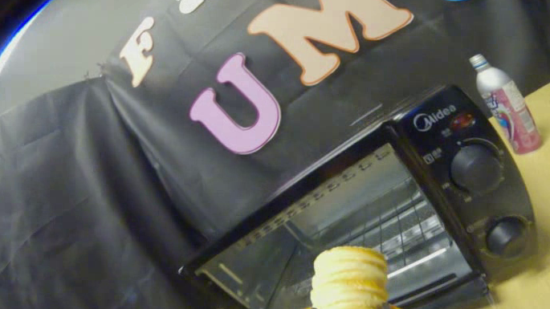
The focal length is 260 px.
What's the z-distance of pixel column 397, row 306 from the camera?
18.7 cm.
Depth to pixel column 209, row 217, please.
98.6 cm.
Which of pixel column 298, row 124 or pixel column 201, row 161 is the shorter distance from the camera?
Pixel column 298, row 124.
Find the depth of pixel column 377, row 127.
15.8 cm.
Say the depth of pixel column 226, row 176.
88.9 cm.
Tell me the distance between the camera and pixel column 417, row 38.
51.1 cm.
Measure pixel column 377, row 127 to pixel column 298, row 124, straight line.
55.5 cm.
Estimate the distance that separates pixel column 201, row 161 and pixel column 397, row 306.
83.0 cm.
